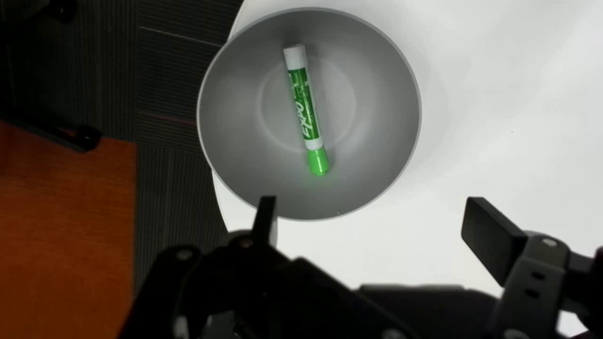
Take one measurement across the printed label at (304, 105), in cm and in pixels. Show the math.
True span ~ 6.3 cm
Edges: (297, 69), (311, 139)
Span in the image = sqrt((311 - 297)**2 + (139 - 69)**2) = 71 px
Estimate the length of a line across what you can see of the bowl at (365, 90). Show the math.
True span ~ 17.3 cm
Edges: (197, 114), (420, 114)
Span in the image = 420 - 197 = 223 px
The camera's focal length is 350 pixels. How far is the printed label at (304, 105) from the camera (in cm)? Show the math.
Distance = focal length * true span / span in the image = 350 * 6.3 / 71 = 31.1 cm
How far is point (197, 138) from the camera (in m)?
1.098
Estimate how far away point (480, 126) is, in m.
0.338
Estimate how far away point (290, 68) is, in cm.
28.9
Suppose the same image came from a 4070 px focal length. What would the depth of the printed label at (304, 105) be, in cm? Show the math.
Distance = focal length * true span / span in the image = 4070 * 6.3 / 71 = 361.1 cm
